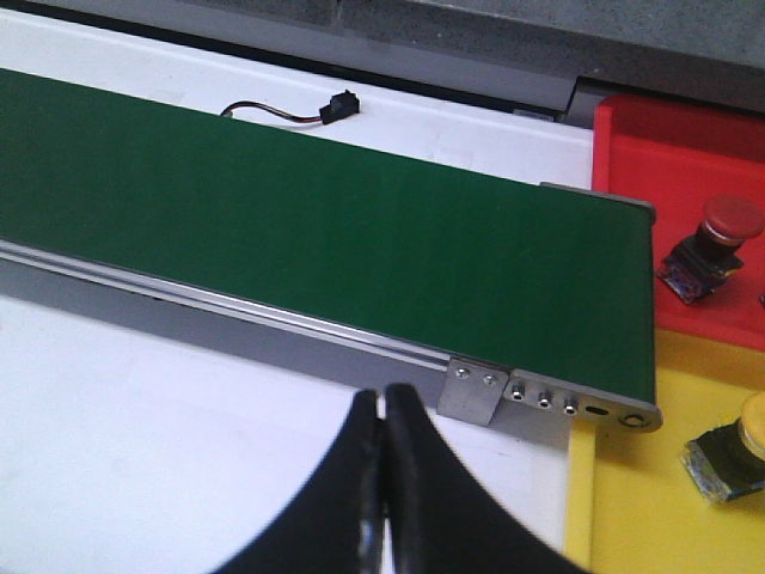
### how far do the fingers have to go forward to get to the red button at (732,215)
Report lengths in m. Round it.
0.26 m

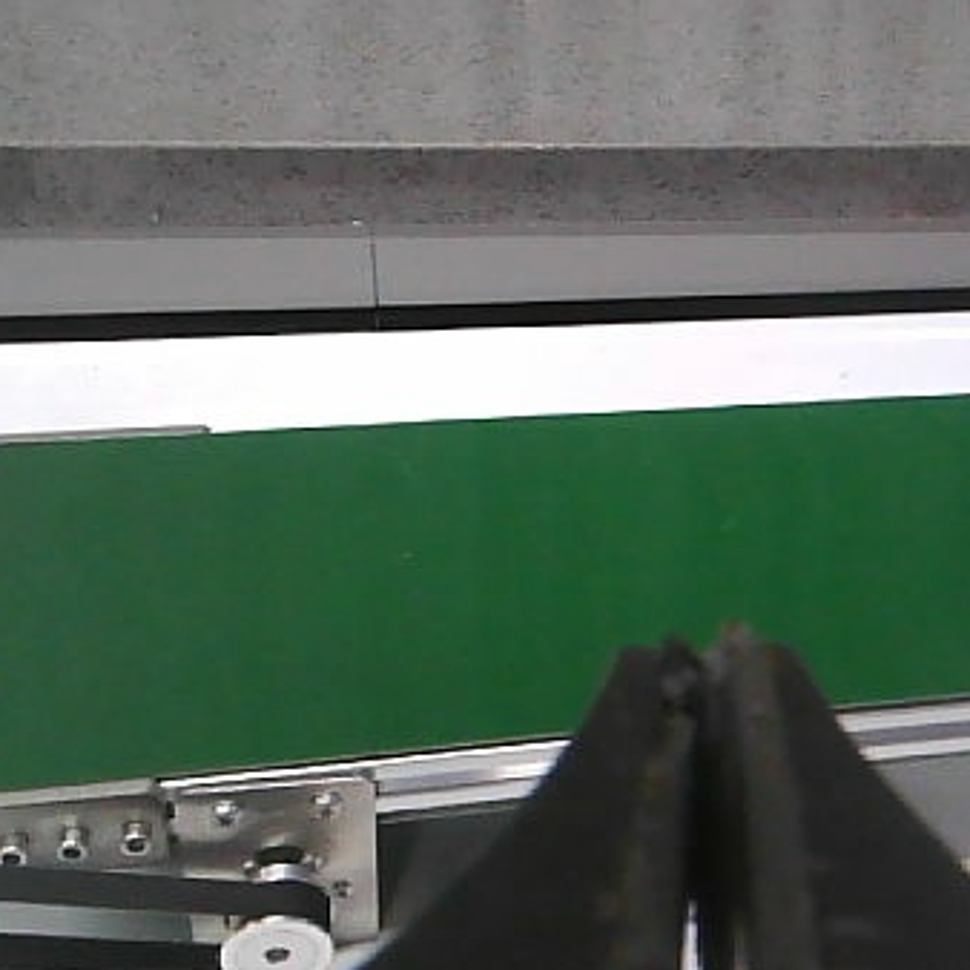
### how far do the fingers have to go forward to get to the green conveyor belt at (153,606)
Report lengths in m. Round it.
0.27 m

